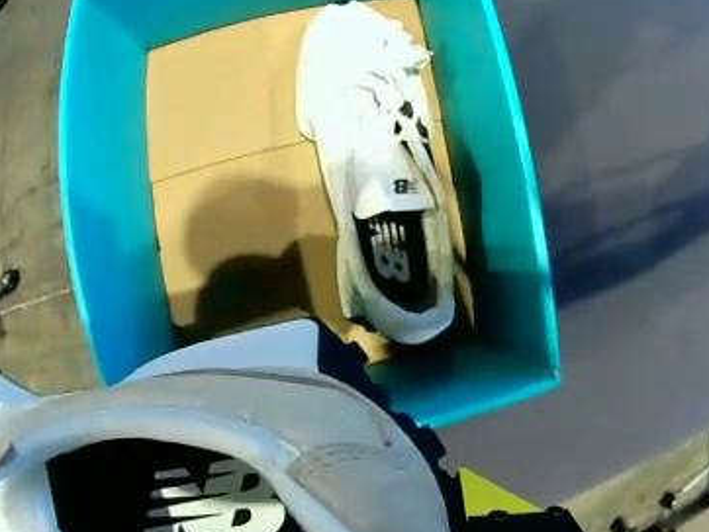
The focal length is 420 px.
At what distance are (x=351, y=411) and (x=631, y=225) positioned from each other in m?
0.434

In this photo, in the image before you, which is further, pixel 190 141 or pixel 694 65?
pixel 694 65

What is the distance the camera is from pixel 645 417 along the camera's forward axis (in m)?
0.397

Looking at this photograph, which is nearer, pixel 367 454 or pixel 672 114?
pixel 367 454

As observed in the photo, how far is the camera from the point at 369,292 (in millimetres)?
274

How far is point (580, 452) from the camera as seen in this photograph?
1.293 feet

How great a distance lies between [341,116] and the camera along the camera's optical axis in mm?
273

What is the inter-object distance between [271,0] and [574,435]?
0.557m

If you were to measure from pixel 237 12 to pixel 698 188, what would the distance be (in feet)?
1.858

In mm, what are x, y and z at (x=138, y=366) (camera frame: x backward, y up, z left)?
(-276, -69, 166)

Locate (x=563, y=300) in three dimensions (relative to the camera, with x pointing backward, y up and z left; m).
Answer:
(-0.385, -0.032, -0.212)

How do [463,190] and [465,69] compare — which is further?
[463,190]

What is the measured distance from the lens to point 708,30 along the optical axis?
0.381 metres

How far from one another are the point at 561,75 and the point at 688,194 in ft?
0.737

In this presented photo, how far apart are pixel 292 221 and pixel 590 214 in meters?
0.300

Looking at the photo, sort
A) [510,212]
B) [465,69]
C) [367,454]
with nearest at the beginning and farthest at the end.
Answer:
[367,454] < [510,212] < [465,69]

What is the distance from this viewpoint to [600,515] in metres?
1.230

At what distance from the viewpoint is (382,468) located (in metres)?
0.073

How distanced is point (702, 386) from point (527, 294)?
40.4 cm

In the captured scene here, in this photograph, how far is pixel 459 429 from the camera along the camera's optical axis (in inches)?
15.20

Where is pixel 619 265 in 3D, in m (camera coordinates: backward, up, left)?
(-0.386, 0.007, -0.287)

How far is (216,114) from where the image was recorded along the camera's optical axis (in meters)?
0.354

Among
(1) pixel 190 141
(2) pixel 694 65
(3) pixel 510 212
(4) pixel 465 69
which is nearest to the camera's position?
(3) pixel 510 212
